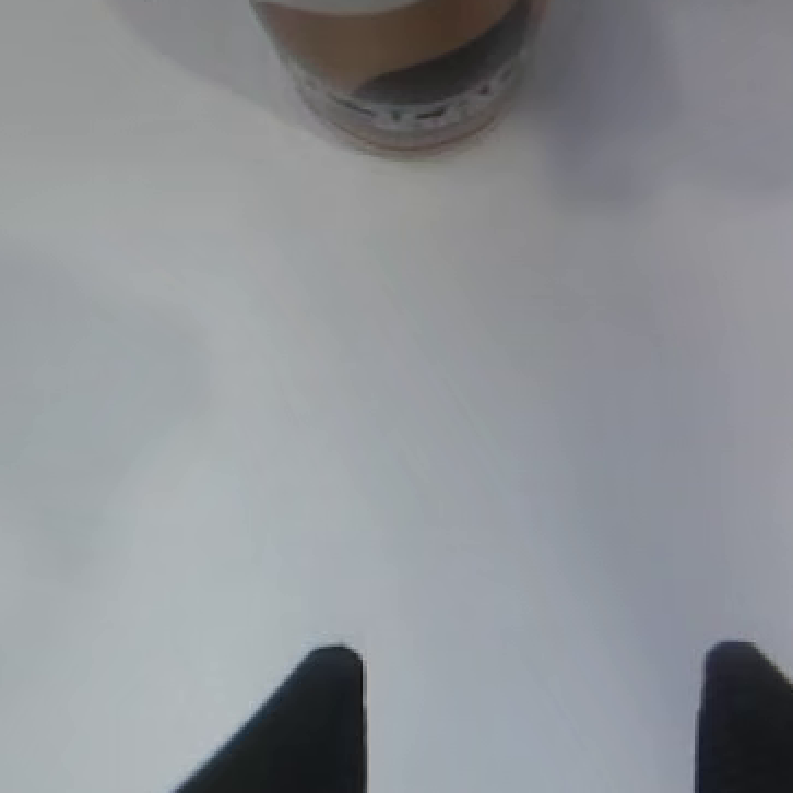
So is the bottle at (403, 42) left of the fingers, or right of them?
Should be left.
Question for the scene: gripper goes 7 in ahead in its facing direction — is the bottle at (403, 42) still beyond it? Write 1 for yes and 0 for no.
0
